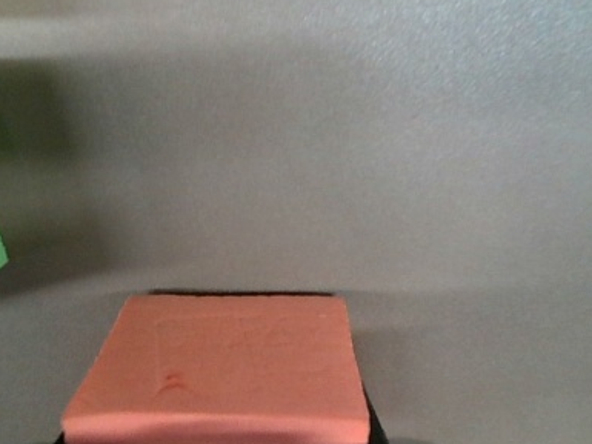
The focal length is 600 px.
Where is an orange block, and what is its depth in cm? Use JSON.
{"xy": [216, 420], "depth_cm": 11.6}
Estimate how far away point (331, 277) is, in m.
0.174
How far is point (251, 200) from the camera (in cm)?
17.0
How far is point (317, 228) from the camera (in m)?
0.171
